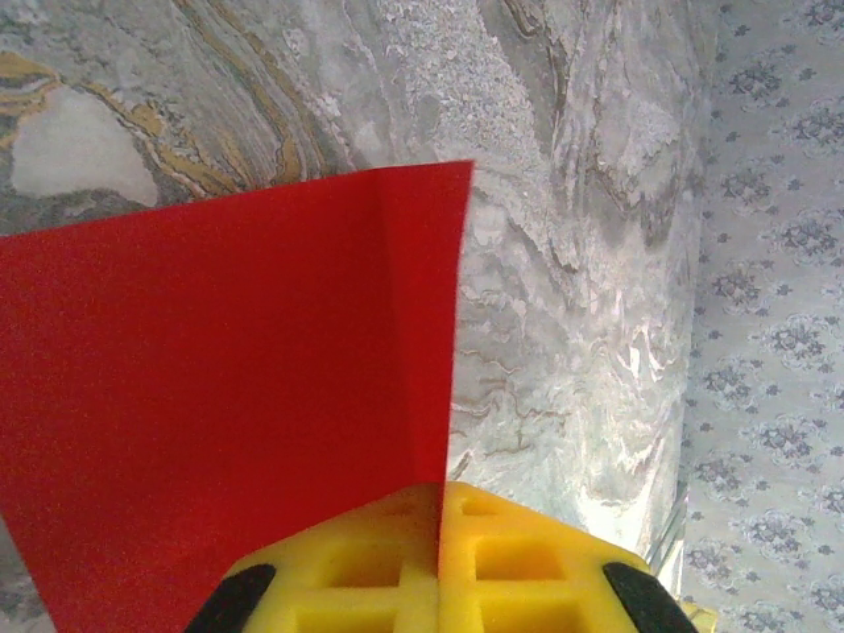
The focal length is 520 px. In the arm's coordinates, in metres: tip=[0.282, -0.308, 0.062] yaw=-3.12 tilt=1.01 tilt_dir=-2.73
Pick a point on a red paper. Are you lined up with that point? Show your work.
Red paper: pixel (227, 368)
Where the gripper would land, going straight down: (277, 458)
Offset right in the picture ≈ -0.012 m
Offset up in the picture ≈ 0.023 m
Picture right, in the arm's axes = (cos(yaw), sin(yaw)) = (cos(-3.12), sin(-3.12)) = (-1.000, -0.022)
Picture up, in the arm's axes = (-sin(yaw), cos(yaw)) = (0.022, -1.000)
Move = offset right · picture right + offset up · picture up = -0.012 · (-1.000, -0.022) + 0.023 · (0.022, -1.000) = (0.013, -0.023) m
New position = tip + move = (0.282, -0.308) + (0.013, -0.023) = (0.295, -0.331) m
Distance to move = √(0.013² + (-0.023)²) = 0.026 m
Lined up (within 0.02 m)? 0.026 ≥ 0.02, so no
